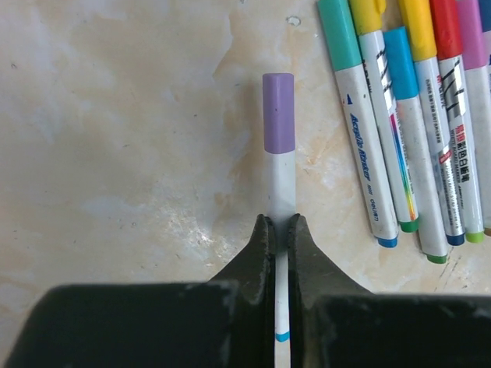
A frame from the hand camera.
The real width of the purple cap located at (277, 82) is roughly 0.5 inches.
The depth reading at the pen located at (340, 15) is 5.4 inches.
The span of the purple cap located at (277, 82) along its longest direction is 1.2 inches.
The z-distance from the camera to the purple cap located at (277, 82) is 4.9 inches.
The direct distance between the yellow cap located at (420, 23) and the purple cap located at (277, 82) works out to 2.7 inches.
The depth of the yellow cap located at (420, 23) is 5.6 inches.
